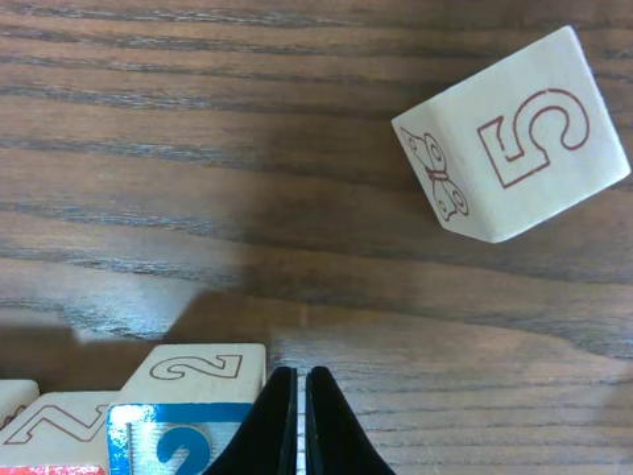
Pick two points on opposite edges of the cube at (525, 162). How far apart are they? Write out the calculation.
Physical size ≈ 2.9 cm
Opposite edges: (478, 74), (553, 213)
Size in the image = √((553 − 478)² + (213 − 74)²) = 158 px
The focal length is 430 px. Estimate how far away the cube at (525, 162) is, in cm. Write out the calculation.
Depth = focal length × physical size ÷ size in the image = 430 × 2.9 ÷ 158 = 7.9 cm
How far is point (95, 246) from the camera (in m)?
0.108
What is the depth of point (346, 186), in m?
0.108
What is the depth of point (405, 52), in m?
0.104
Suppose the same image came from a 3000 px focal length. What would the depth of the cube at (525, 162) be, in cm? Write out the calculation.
Depth = focal length × physical size ÷ size in the image = 3000 × 2.9 ÷ 158 = 55.1 cm
